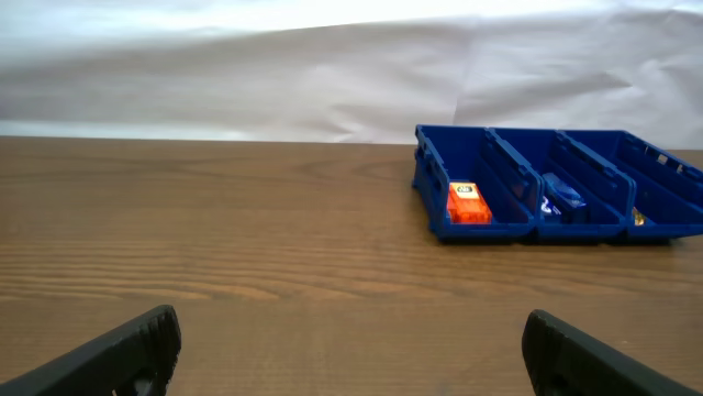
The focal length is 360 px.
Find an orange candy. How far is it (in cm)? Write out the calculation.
Pixel: (467, 207)
Edges: (447, 202), (484, 202)
Size in the image = 484 - 447 = 37 px
True size ~ 4.2 cm
Depth = focal length * true size / size in the image = 360 * 4.2 / 37 = 40.9 cm
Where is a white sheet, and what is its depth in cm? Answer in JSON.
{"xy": [289, 70], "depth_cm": 56.2}
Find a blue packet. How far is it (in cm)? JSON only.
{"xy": [560, 193], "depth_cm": 42.4}
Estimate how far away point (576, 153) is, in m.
0.442
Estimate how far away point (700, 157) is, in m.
0.619
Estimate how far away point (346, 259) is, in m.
0.374
